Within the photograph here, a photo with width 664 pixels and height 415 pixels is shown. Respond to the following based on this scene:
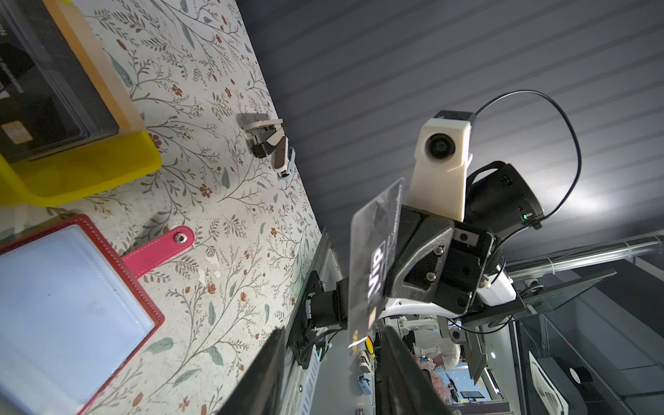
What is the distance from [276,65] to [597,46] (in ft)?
2.48

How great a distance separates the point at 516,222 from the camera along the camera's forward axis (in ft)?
0.73

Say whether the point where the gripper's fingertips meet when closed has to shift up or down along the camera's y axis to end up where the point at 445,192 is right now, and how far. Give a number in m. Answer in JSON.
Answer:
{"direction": "up", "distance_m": 0.062}

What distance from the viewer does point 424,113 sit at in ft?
2.03

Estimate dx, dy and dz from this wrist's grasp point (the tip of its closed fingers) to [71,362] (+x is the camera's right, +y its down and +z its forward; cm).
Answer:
(-16.1, 3.9, 4.8)

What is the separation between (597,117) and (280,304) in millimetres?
839

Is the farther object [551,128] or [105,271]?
[551,128]

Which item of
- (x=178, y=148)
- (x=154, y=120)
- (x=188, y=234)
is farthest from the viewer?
(x=178, y=148)

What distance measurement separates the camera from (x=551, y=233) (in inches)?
26.59

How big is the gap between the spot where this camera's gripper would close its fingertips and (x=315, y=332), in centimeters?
43.1

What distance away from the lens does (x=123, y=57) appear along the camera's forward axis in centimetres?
24.0

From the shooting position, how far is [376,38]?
0.58 metres

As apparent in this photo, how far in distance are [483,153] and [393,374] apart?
70.3 centimetres

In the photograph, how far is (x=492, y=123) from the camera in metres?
0.60

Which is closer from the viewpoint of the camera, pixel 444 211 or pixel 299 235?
pixel 444 211

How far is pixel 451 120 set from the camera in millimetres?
162

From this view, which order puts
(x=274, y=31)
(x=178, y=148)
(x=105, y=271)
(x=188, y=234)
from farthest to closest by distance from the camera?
(x=274, y=31) → (x=178, y=148) → (x=188, y=234) → (x=105, y=271)

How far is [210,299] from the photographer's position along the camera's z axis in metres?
0.27

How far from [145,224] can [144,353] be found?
103mm

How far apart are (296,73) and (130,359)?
640mm

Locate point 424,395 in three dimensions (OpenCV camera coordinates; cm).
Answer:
(2.5, 4.7, 6.2)

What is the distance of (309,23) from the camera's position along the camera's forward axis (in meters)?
0.59

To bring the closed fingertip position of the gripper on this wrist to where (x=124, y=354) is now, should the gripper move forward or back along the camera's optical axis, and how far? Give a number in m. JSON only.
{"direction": "forward", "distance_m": 0.074}

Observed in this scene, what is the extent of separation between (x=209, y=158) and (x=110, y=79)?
0.501 feet

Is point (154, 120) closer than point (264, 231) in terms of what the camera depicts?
Yes

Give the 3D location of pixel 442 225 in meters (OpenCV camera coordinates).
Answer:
(0.080, 0.012, 0.167)

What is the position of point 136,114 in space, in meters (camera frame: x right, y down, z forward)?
(-0.158, -0.071, 0.189)
